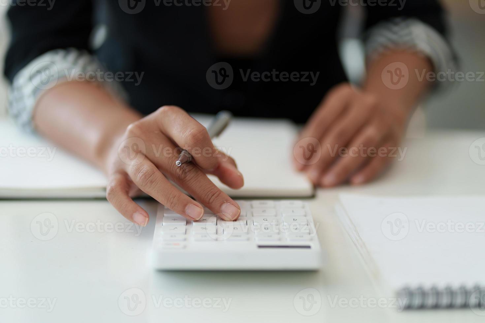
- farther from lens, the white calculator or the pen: The pen
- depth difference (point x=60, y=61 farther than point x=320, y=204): 4.0 in
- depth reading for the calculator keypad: 14.9 in
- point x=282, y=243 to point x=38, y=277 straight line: 5.7 in
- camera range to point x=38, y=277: 14.1 in
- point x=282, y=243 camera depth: 14.3 in
